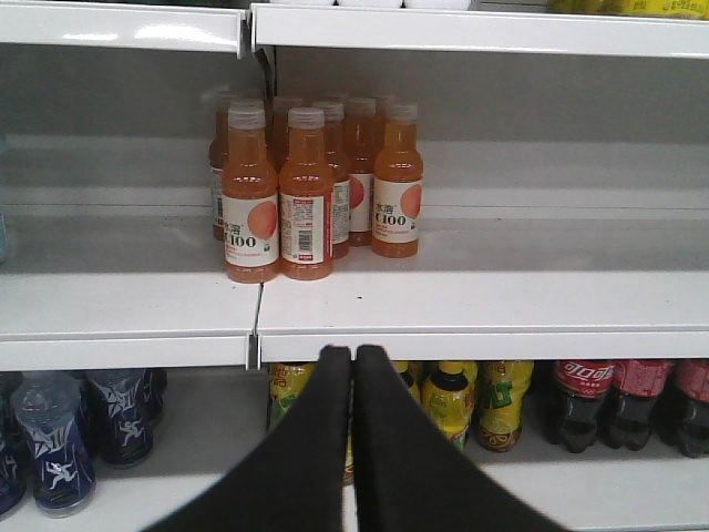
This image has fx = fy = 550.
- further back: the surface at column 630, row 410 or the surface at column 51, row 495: surface at column 630, row 410
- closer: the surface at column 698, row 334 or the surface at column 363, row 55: surface at column 698, row 334
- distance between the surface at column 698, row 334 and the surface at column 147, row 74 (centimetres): 75
